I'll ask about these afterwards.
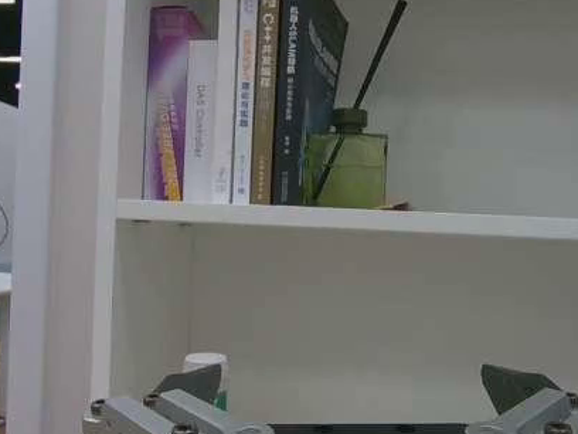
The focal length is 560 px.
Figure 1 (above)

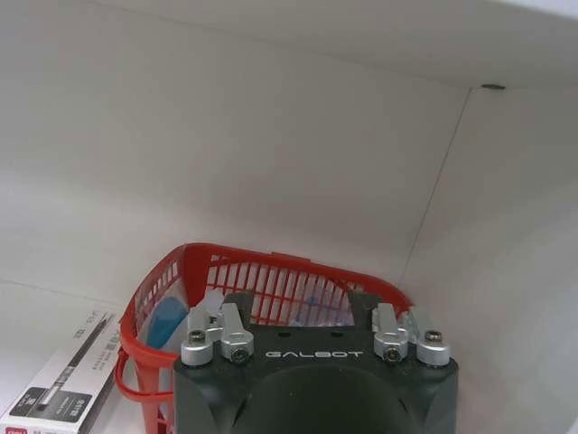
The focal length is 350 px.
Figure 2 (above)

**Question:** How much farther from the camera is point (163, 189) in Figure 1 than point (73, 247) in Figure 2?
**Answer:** 17 centimeters

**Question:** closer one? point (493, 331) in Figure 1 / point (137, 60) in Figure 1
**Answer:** Point (137, 60) in Figure 1

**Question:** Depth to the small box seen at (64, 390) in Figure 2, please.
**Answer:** Roughly 29 centimeters

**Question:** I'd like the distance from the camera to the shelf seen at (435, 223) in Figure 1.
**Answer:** Roughly 48 centimeters

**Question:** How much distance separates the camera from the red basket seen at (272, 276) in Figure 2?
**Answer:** Roughly 40 centimeters

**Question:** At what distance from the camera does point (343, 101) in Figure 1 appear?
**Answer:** Roughly 74 centimeters

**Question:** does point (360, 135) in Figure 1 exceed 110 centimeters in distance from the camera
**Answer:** No

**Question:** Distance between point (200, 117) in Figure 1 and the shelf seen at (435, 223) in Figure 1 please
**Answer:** Roughly 26 centimeters

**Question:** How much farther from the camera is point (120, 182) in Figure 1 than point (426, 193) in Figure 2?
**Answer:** 16 centimeters

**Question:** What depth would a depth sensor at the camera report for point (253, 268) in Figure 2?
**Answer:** Roughly 40 centimeters

